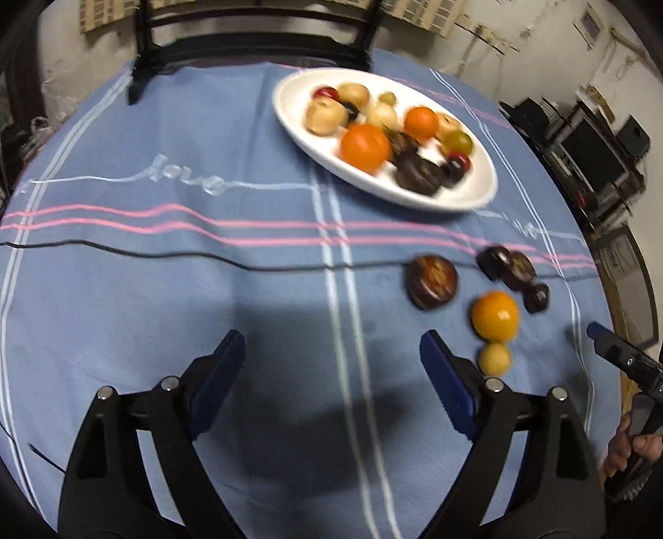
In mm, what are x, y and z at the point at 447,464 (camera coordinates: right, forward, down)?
(79, 118, 136)

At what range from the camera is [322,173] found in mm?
208

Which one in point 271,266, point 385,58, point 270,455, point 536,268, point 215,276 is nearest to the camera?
point 270,455

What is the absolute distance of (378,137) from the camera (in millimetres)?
187

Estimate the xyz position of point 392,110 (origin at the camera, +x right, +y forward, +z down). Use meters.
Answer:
(0.064, 0.227, -0.159)

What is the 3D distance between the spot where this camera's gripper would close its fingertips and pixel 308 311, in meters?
0.027

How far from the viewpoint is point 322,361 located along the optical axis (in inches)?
5.57

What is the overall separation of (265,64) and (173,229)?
320 millimetres

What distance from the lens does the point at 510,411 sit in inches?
2.08

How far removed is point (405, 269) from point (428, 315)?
0.038 metres

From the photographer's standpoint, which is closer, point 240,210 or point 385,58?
point 240,210

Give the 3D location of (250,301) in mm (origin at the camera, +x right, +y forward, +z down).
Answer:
(-48, 145, 23)

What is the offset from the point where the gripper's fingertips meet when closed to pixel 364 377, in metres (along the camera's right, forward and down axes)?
(0.021, 0.012, 0.034)

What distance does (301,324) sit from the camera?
5.84 inches

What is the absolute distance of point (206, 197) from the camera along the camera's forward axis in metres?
0.169

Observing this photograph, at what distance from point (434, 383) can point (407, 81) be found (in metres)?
0.473

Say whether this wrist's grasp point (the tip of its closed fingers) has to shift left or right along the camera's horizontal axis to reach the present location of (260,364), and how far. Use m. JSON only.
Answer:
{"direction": "left", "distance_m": 0.039}

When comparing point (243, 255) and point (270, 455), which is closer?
point (270, 455)

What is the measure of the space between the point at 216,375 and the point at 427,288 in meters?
0.135

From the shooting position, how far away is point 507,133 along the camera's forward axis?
381mm

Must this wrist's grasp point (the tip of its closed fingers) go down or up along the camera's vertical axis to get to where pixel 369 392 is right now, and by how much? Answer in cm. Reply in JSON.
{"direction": "down", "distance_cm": 4.3}

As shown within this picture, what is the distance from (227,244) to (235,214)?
0.025 metres

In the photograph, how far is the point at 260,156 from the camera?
0.200m

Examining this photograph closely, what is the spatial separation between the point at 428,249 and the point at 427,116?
0.154 meters

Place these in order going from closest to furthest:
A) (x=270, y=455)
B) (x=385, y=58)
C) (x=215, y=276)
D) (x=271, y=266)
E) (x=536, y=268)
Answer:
1. (x=270, y=455)
2. (x=215, y=276)
3. (x=271, y=266)
4. (x=536, y=268)
5. (x=385, y=58)

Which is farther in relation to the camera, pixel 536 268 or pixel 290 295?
pixel 536 268

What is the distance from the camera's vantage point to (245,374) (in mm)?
125
